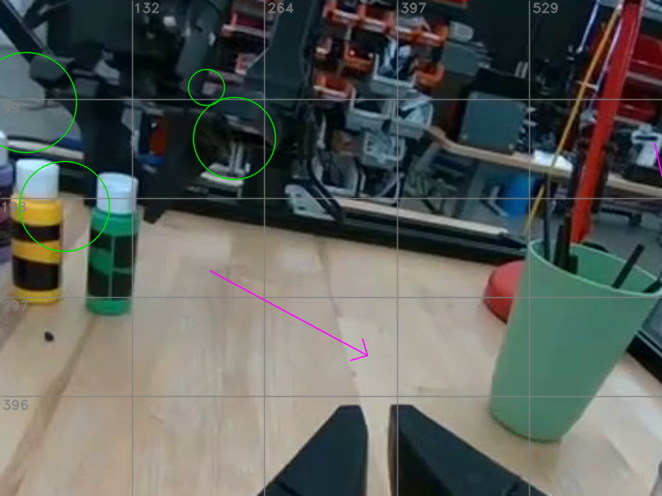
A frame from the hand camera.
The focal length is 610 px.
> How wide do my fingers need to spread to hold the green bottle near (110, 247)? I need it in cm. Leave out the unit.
3.2
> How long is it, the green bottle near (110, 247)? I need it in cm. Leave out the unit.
10.4
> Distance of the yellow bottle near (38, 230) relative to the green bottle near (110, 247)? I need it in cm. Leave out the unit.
4.9
